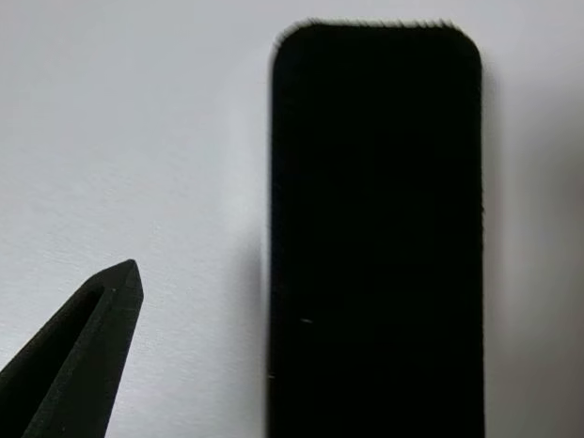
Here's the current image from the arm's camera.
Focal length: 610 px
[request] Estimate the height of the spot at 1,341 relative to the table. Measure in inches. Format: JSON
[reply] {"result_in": 0.0}
